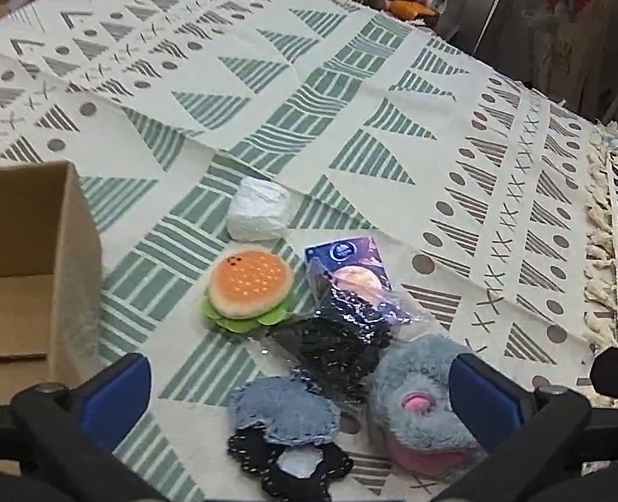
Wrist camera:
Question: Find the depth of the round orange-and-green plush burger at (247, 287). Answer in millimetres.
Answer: ~321 mm

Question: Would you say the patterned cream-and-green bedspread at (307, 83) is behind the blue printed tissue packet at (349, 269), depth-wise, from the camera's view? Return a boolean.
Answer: true

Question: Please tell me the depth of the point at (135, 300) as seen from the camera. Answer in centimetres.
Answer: ~33.5 cm

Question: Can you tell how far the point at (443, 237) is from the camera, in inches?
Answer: ~16.9 in

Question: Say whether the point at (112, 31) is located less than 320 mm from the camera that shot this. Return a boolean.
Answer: false

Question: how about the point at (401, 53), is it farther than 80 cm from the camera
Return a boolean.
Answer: false

